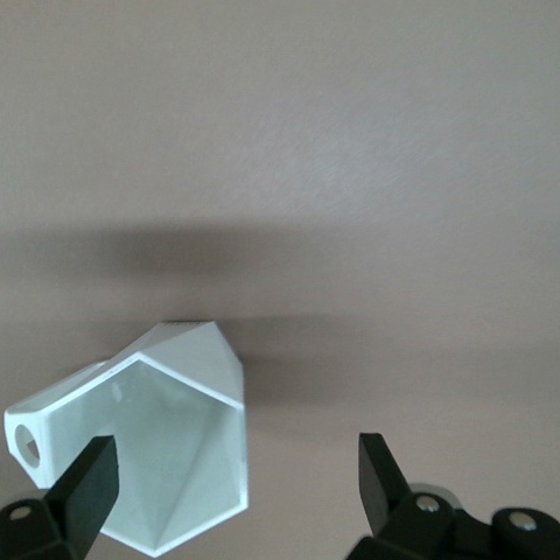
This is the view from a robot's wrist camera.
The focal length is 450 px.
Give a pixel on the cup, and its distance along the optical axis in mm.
(x=144, y=449), 228 millimeters
